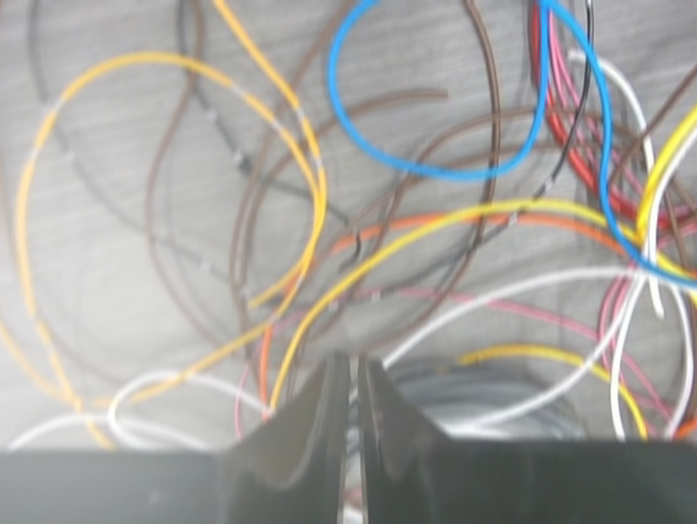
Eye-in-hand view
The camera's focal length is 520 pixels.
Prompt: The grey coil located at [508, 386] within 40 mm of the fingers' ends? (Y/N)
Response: N

